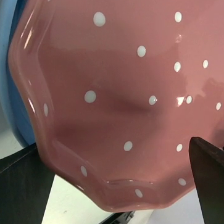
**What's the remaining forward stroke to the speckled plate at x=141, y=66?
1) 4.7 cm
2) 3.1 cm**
2

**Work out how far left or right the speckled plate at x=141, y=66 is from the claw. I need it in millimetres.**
right: 11 mm

